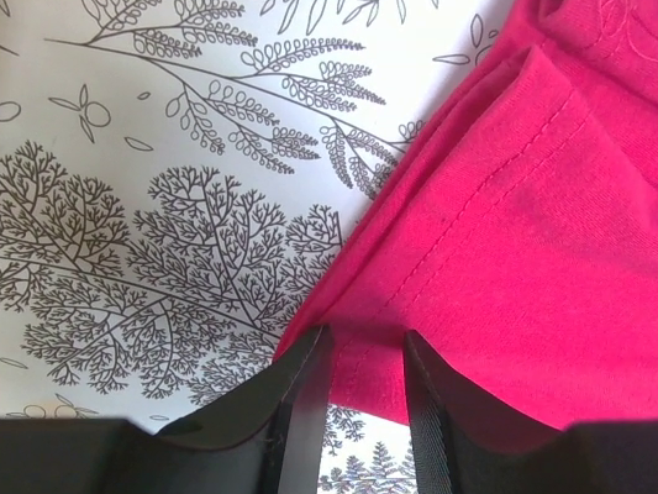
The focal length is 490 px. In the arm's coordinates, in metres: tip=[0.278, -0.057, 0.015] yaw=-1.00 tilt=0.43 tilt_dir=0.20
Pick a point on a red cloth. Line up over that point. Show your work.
Red cloth: at (569, 231)
Where the gripper would land: (360, 332)
Error right in the picture ≈ 0.061 m
Error up in the picture ≈ 0.032 m
Picture right, in the arm's axes = (cos(yaw), sin(yaw)) = (cos(-1.00), sin(-1.00)) = (0.540, -0.841)
Picture up, in the arm's axes = (-sin(yaw), cos(yaw)) = (0.841, 0.540)
Move = error right * picture right + error up * picture up = 0.061 * (0.540, -0.841) + 0.032 * (0.841, 0.540) = (0.060, -0.034) m
New position = tip + move = (0.278, -0.057) + (0.060, -0.034) = (0.338, -0.091) m
Length of the move = sqrt(0.060^2 + (-0.034)^2) = 0.069 m
Lined up to begin with (within 0.02 m)? 0.069 >= 0.02, so no
